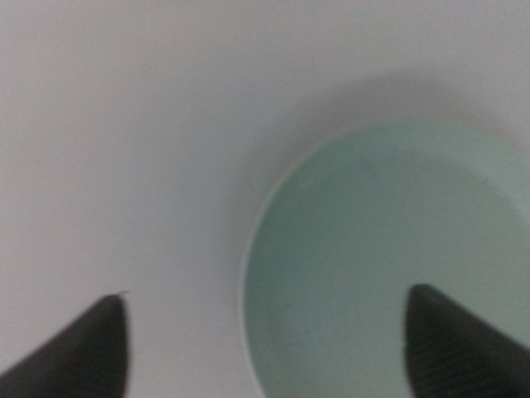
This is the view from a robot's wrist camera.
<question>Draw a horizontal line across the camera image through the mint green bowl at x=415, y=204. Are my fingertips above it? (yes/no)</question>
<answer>No.</answer>
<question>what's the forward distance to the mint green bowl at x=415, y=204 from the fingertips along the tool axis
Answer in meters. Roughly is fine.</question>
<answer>Ignoring sideways offset, the mint green bowl at x=415, y=204 is ahead of the fingertips along the gripper's pointing direction by 0.15 m.</answer>
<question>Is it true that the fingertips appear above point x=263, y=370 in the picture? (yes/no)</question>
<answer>Yes.</answer>
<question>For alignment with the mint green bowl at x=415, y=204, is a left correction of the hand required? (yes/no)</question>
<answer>No</answer>
